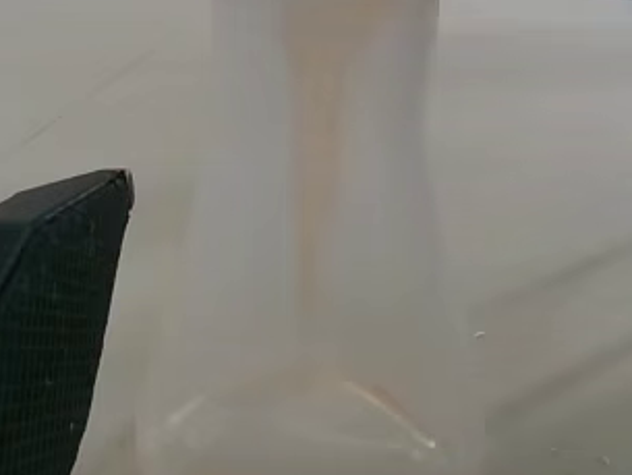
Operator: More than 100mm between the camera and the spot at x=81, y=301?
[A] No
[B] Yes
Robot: A
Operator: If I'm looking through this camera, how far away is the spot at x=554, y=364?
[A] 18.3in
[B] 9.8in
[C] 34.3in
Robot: B
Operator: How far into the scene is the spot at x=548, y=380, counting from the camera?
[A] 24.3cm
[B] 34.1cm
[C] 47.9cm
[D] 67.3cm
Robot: A
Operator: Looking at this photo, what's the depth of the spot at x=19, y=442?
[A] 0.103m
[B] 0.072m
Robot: B
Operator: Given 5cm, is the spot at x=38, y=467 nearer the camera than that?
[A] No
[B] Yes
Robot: A
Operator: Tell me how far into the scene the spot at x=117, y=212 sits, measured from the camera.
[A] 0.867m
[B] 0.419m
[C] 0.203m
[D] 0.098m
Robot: D
